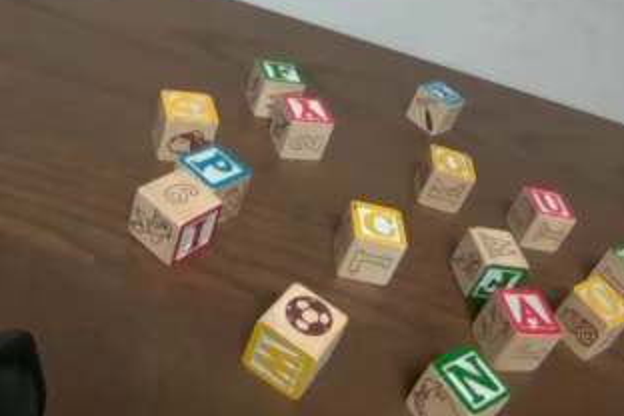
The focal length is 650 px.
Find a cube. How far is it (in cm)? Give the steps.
Pixel: (299, 329)
Opposite edges: (266, 380), (321, 299)
Size in pixels = √((321 − 266)² + (380 − 299)²) = 98 px
Real size ≈ 4.1 cm
Distance from the camera = focal length × real size / size in pixels = 650 × 4.1 / 98 = 27.2 cm
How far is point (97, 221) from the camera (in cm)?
32.2
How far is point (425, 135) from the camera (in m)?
0.513
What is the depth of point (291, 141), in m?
0.413
